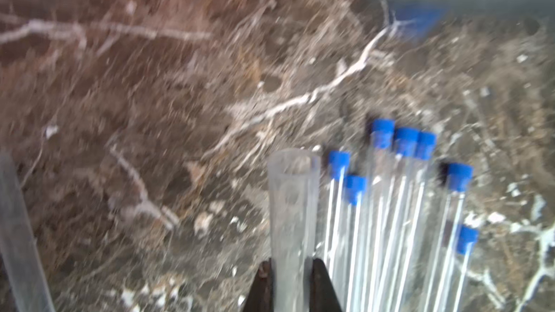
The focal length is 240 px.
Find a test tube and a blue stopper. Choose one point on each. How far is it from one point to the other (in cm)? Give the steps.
Test tube: pixel (442, 255), depth ~ 19.5 cm
Blue stopper: pixel (461, 171), depth ~ 19.1 cm
Offset in the image plane ~ 6.6 cm
Depth offset = 19.5 - 19.1 = 0.4 cm
Total distance = sqrt(offset in the image plane**2 + depth offset**2) = sqrt(6.6**2 + 0.4**2) = 6.6 cm
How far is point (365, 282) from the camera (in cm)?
18.6
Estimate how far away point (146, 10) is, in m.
0.18
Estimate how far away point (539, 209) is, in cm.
21.0
